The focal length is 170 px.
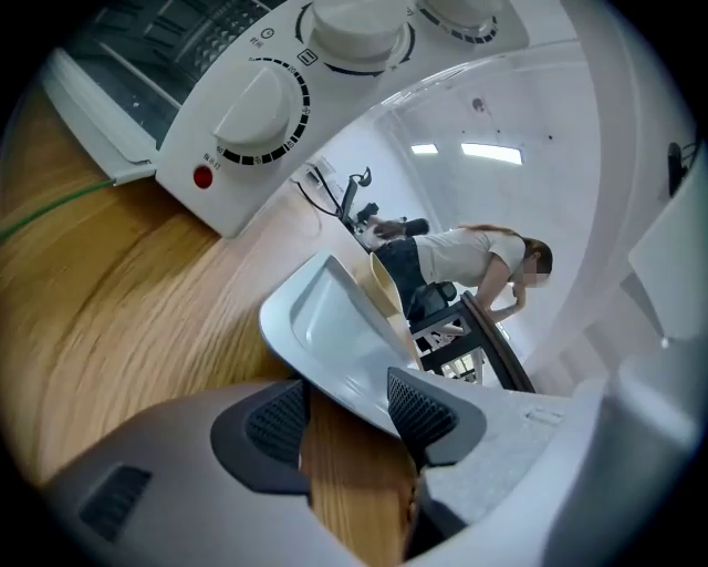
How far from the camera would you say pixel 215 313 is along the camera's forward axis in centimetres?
8.5

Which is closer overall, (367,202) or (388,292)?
(388,292)

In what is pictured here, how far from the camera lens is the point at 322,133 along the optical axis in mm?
63

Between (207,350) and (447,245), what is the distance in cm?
76.0

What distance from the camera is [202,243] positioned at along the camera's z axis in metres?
0.098

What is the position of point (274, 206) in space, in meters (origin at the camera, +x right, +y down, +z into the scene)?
(-0.110, -0.114, 0.217)

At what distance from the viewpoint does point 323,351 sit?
132mm

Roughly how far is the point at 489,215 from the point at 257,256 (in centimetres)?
484.9

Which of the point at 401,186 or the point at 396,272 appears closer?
the point at 396,272

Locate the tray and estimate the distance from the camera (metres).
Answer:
[331, 331], 0.148 metres

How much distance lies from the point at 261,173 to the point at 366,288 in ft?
0.801

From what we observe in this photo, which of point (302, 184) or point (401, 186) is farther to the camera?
point (401, 186)

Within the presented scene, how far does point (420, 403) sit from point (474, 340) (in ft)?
1.864

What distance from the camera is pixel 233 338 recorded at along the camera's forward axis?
8.9cm

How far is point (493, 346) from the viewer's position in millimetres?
408

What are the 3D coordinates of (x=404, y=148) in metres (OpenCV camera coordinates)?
(1.481, -3.832, 3.819)

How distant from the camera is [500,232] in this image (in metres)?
0.537

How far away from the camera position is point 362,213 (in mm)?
4894
